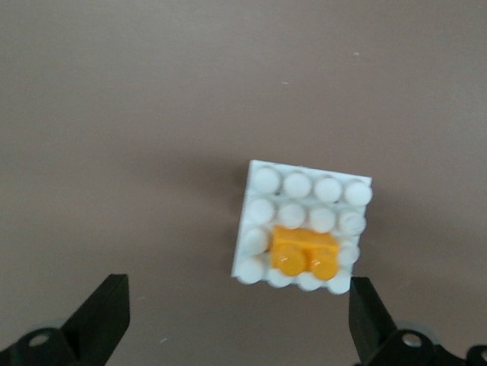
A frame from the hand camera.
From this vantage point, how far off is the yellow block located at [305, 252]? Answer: about 34.7 cm
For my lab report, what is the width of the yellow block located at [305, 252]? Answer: about 6.2 cm
